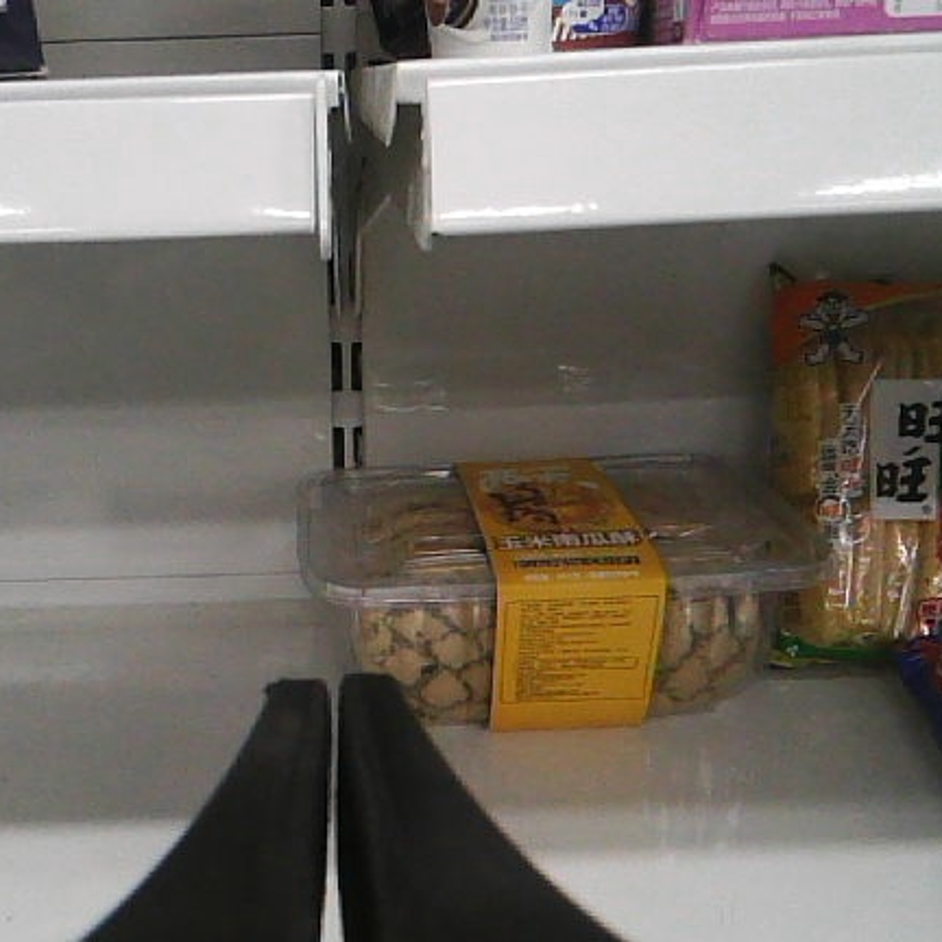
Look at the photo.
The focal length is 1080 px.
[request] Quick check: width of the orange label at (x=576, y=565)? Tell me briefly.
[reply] To fit around the orange label at (x=576, y=565), the fingers should spread 2.8 inches.
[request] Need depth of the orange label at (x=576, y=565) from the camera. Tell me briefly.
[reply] Seen from the camera, the orange label at (x=576, y=565) lies at a depth of 18.4 inches.
